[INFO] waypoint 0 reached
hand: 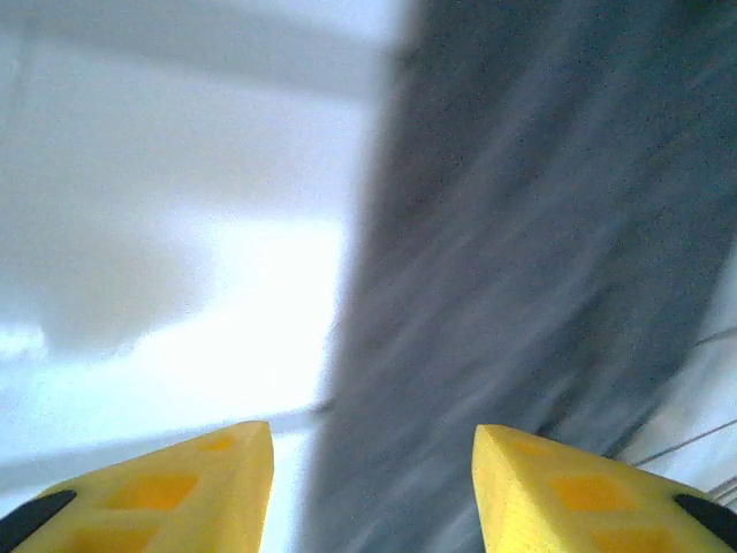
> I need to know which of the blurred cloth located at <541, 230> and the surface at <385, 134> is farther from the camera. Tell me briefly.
The blurred cloth located at <541, 230> is further away.
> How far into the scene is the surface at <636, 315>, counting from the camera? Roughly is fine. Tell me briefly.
It's roughly 22 cm from the lens.
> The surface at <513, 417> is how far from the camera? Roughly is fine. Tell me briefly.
The depth is 20 cm.
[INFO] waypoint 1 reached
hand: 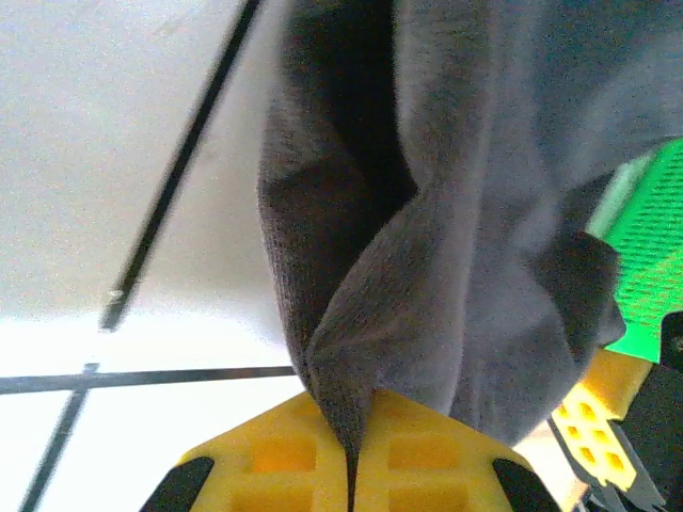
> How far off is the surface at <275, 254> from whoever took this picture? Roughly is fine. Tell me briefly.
The depth is 9 cm.
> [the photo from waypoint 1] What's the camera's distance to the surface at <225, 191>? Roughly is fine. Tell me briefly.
Looks like 9 cm.
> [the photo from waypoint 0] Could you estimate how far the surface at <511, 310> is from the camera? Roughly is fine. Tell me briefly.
17 cm or so.
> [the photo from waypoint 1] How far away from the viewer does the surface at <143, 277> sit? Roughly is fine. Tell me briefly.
It's roughly 9 cm from the lens.
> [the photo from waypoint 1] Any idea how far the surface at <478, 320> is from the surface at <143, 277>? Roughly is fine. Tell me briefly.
15 cm or so.
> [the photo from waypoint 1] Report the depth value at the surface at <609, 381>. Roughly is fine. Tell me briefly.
Roughly 19 cm from the viewpoint.
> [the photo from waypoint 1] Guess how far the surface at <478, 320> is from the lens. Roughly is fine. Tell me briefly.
I'd say 19 cm.
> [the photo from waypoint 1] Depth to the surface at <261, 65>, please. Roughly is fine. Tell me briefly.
Maybe 9 cm.
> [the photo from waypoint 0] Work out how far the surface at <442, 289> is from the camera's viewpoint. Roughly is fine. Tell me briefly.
About 15 cm.
